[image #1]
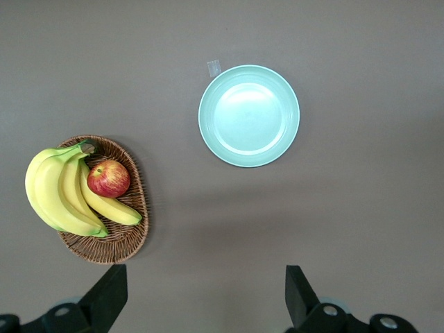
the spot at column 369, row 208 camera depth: 567 millimeters
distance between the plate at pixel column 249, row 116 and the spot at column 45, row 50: 438 millimeters
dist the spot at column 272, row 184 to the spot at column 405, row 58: 359 millimeters
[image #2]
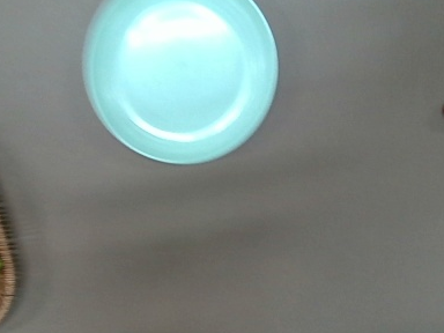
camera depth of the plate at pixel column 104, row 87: 474 millimeters
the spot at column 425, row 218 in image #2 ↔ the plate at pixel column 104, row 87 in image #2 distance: 402 millimeters
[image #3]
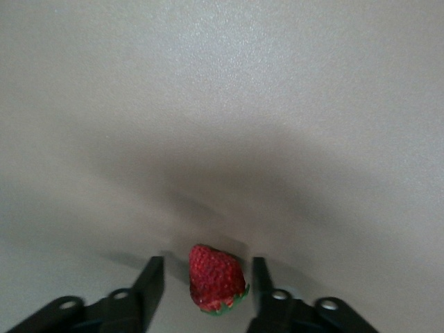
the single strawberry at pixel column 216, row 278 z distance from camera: 143 millimeters
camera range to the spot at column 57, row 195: 158 millimeters
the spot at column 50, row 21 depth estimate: 136 millimeters
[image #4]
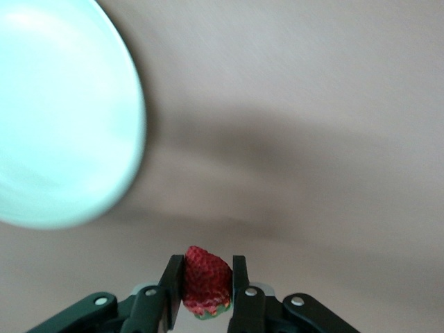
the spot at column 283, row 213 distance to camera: 231 millimeters
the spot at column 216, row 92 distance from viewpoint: 206 millimeters
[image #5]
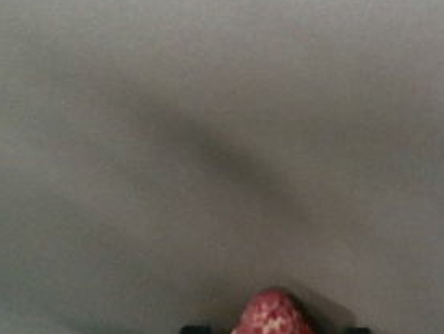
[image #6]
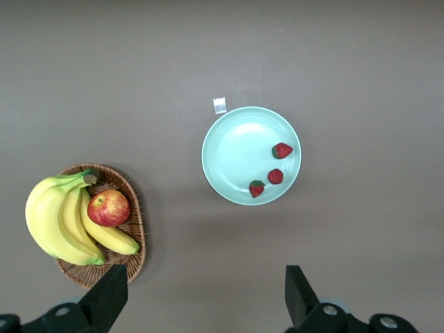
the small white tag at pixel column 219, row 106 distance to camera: 551 millimeters
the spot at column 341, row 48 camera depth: 527 millimeters
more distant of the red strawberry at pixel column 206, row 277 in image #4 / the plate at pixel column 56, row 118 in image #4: The plate
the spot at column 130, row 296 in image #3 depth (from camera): 115 millimeters
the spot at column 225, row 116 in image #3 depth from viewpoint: 144 millimeters
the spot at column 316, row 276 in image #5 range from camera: 155 millimeters
